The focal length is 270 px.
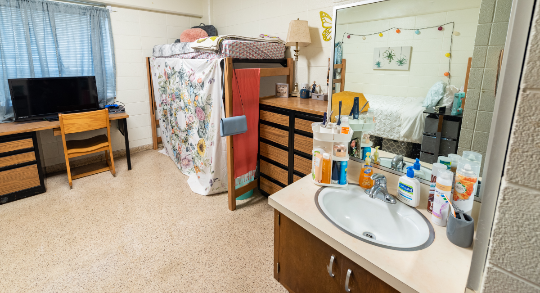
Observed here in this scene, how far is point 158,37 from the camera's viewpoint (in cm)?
383

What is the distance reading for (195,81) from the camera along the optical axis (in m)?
2.58

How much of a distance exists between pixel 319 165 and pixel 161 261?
1347 millimetres

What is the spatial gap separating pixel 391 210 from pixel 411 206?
81mm

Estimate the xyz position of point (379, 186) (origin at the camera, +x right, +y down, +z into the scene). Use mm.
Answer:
(493, 179, 1206)

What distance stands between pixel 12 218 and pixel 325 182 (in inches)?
109

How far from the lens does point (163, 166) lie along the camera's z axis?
350 cm

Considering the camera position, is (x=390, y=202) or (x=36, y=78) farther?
(x=36, y=78)

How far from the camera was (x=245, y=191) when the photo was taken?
8.48ft

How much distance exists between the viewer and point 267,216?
238cm

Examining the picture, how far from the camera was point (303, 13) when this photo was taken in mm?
2594

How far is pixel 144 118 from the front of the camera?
394cm

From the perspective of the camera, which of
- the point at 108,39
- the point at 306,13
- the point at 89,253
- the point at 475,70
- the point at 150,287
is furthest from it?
the point at 108,39

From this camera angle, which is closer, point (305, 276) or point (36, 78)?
point (305, 276)

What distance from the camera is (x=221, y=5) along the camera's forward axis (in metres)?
3.78

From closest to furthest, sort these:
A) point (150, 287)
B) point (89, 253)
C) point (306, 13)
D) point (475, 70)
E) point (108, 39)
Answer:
point (475, 70) → point (150, 287) → point (89, 253) → point (306, 13) → point (108, 39)

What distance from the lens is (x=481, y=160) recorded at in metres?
1.04

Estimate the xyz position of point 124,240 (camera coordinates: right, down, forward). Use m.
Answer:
(-1.13, 0.73, 2.08)

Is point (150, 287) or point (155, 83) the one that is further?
point (155, 83)

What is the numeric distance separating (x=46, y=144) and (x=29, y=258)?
185 cm

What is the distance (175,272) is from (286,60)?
2176 mm

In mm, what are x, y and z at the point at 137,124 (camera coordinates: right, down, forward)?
(-1936, -314, 3891)

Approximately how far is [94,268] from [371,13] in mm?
2293
